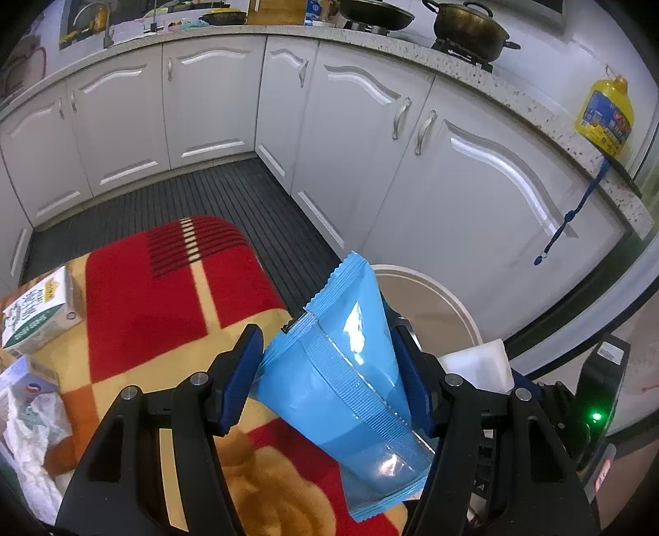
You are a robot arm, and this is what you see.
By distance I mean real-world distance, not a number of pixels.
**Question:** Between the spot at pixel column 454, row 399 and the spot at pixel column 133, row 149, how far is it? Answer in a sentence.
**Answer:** The 3D distance between the spot at pixel column 133, row 149 and the spot at pixel column 454, row 399 comes to 134.2 centimeters.

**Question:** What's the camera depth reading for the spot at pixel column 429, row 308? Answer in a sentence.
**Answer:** Along the camera's viewing axis, the spot at pixel column 429, row 308 is 38.3 centimeters out.

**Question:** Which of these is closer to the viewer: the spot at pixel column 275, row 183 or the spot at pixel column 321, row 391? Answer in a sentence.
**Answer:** From the camera's viewpoint, the closer of the spot at pixel column 275, row 183 and the spot at pixel column 321, row 391 is the spot at pixel column 321, row 391.

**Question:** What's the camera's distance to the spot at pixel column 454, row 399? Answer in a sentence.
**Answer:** The spot at pixel column 454, row 399 appears at a camera distance of 6.5 centimeters.

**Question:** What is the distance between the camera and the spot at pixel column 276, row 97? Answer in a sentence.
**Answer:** From the lens, the spot at pixel column 276, row 97 is about 86.8 centimeters away.

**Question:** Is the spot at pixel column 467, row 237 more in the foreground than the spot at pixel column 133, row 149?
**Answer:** Yes

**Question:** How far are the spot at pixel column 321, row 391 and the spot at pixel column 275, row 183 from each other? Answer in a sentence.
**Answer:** The Euclidean distance from the spot at pixel column 321, row 391 to the spot at pixel column 275, row 183 measures 119.2 centimeters.

